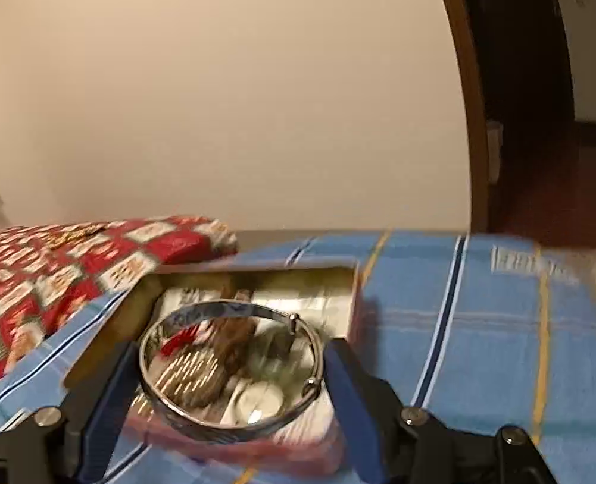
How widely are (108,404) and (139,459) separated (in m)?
0.180

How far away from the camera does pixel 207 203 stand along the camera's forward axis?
161.8 centimetres

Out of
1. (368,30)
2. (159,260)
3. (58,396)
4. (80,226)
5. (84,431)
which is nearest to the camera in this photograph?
(84,431)

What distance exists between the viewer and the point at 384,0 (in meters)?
0.953

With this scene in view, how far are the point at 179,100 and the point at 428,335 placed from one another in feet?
4.660

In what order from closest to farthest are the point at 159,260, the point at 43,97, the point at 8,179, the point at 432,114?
the point at 159,260, the point at 432,114, the point at 43,97, the point at 8,179

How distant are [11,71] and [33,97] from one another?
0.908 feet

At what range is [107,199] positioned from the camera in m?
1.830

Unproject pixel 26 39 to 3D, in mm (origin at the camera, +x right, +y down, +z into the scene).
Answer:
(-1433, -1174, 1374)

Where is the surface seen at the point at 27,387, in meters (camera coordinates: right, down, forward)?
(-0.246, 0.139, 0.251)

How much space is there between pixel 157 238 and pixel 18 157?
7.048 ft

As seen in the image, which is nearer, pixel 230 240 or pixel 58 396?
pixel 58 396

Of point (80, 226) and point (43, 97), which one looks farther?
point (43, 97)

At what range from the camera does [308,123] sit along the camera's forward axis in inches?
49.97

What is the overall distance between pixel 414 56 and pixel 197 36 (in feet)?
2.591

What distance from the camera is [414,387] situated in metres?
0.215

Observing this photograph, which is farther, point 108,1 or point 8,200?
point 8,200

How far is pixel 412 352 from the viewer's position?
239 mm

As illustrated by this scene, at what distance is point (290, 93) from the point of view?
1.229 metres

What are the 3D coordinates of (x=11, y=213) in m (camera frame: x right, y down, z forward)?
(-1.805, -0.203, 1.800)

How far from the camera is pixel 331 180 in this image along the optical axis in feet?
4.487

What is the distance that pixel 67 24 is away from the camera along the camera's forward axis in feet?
4.198

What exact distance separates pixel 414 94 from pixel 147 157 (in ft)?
3.944
